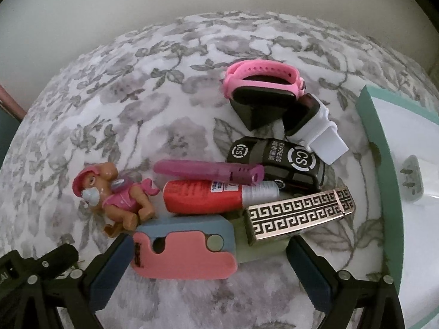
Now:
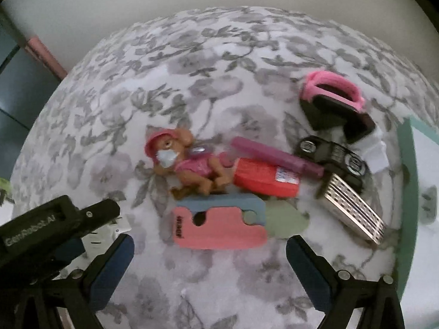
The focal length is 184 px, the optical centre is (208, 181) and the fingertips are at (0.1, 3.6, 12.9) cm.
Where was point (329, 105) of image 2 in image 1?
[256, 95]
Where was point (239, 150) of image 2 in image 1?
[165, 173]
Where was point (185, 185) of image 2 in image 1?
[116, 221]
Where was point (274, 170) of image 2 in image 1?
[207, 186]
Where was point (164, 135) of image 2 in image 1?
[88, 172]
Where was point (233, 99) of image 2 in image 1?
[160, 117]
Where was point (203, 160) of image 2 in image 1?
[125, 192]
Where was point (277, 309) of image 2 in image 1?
out of view
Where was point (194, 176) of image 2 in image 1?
[118, 212]
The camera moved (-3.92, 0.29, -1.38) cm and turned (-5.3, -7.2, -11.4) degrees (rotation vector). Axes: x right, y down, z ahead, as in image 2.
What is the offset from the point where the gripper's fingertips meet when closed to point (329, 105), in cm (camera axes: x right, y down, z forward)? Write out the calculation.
Same point in image 1: (256, 95)
Lens distortion: too large to triangulate
Depth by eye ≈ 11.0 cm
Right of the camera ≈ 9.4 cm
Down from the camera ≈ -5.9 cm
Offset = (right, down, depth) - fingertips = (9.4, -5.9, 11.0) - (0.1, 3.6, 12.9) = (9.3, -9.5, -1.9) cm
Between the fingers? no
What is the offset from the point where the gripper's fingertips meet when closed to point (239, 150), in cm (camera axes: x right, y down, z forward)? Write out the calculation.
Same point in image 1: (165, 173)
Lens distortion: small
With the camera's turn undone = (165, 173) rotated by (5.3, 7.2, 11.4) degrees = (192, 150)
Shift in x = 192 - 239 = -47 px
Pixels from centre = 192 - 208 = -16 px
Depth = (focal length * move right - pixels from centre * move ahead) / shift = (184 * (-3.92) - (-16) * (-1.38)) / (-47) = (-721.28 - 22.08) / (-47) = -743.36 / (-47) = 15.8 cm
Right of the camera ≈ 2.8 cm
Down from the camera ≈ -2.8 cm
Offset = (right, down, depth) - fingertips = (2.8, -2.8, 15.8) - (0.1, 3.6, 12.9) = (2.7, -6.4, 2.9) cm
Between the fingers? no
